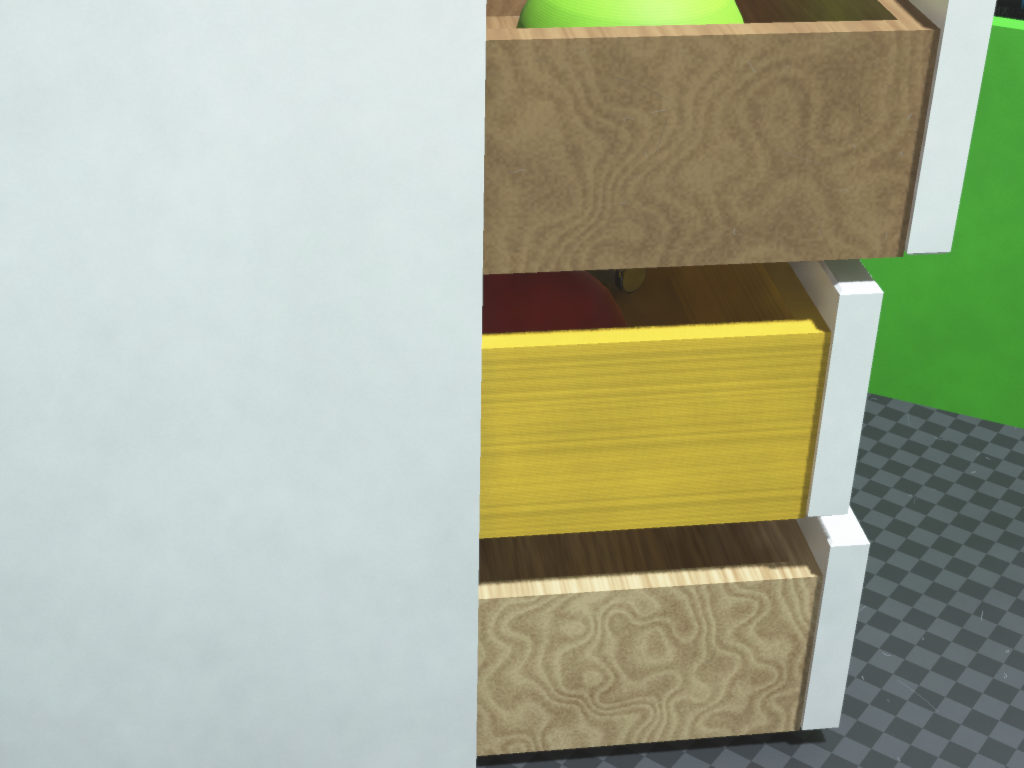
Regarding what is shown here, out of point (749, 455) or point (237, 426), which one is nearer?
point (237, 426)

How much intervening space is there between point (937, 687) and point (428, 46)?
29.7 centimetres

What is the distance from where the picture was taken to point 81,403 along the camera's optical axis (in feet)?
1.306

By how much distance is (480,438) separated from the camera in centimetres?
43.3

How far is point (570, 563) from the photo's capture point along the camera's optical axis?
57.4 centimetres

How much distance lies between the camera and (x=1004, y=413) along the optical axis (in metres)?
0.677

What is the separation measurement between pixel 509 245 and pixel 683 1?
0.082 m

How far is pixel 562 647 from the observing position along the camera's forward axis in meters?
0.476

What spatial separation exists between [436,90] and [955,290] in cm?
35.6

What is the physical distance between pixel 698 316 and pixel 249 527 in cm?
19.0

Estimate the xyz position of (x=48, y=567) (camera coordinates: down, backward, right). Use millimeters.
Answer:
(49, -422, -123)

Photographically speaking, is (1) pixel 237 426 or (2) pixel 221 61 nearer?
(2) pixel 221 61

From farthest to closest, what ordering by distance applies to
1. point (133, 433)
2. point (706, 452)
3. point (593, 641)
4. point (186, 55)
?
1. point (593, 641)
2. point (706, 452)
3. point (133, 433)
4. point (186, 55)

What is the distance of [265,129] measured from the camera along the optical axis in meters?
0.367

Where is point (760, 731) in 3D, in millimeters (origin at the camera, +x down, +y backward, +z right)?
(110, -505, 79)

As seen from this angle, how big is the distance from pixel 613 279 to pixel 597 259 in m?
0.160

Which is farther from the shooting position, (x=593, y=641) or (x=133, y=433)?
(x=593, y=641)

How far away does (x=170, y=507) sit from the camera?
418mm

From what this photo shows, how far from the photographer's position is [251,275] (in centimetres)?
38.6

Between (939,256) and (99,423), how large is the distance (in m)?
0.384

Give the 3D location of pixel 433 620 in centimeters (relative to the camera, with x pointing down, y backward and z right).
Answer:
(6.7, -44.9, -2.2)

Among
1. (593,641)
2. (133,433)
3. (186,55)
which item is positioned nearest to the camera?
(186,55)

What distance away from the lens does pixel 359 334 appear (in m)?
0.398
